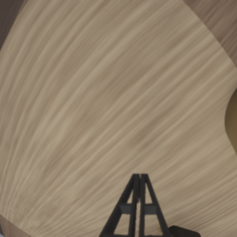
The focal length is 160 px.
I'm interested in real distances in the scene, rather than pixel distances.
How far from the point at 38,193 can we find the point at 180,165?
156 millimetres

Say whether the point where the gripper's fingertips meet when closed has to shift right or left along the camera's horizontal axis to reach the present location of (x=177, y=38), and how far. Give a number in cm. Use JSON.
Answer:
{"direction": "right", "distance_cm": 1.7}

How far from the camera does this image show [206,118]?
9.5 cm

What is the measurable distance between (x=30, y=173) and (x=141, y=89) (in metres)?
0.140

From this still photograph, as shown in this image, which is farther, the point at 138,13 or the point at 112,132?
the point at 112,132

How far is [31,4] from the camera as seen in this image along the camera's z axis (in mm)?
82

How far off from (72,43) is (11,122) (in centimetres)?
8.8

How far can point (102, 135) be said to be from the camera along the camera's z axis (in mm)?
112

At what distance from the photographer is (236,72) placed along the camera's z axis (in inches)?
3.13

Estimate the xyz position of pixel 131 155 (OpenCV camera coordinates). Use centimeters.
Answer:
(0.9, 2.7, 11.6)

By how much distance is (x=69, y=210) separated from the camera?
0.163 m

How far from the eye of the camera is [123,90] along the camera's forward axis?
0.097m

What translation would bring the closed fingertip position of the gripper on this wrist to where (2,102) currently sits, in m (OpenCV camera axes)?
(-0.116, -0.054, 0.010)

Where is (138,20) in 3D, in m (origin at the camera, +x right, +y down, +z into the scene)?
(0.009, -0.055, 0.079)

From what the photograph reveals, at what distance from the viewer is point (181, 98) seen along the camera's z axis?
93mm

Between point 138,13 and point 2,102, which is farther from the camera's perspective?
point 2,102

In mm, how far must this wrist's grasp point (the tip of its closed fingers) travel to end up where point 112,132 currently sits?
36

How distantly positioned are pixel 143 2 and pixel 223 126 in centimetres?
9.6

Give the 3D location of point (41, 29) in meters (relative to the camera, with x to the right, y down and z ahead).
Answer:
(-0.053, -0.057, 0.089)

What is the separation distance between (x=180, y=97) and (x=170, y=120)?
1.7 cm

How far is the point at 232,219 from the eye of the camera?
14.1cm

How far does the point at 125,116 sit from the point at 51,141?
6.5 centimetres

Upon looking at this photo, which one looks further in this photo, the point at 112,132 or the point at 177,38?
the point at 112,132

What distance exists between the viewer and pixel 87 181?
0.442ft
